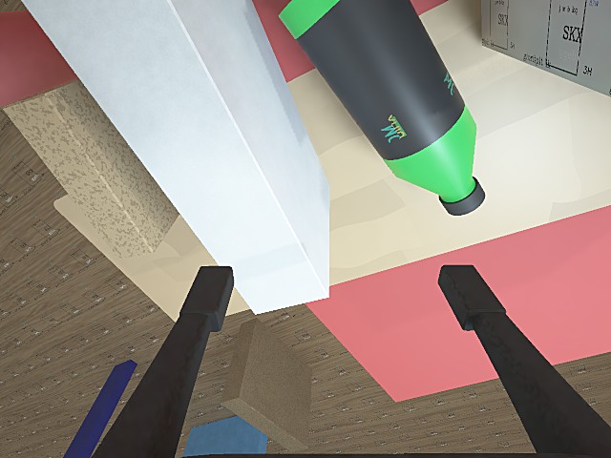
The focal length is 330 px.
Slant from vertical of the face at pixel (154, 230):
0 deg
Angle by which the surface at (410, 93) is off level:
12 deg
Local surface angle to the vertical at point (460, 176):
59 deg
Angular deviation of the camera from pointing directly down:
36 deg
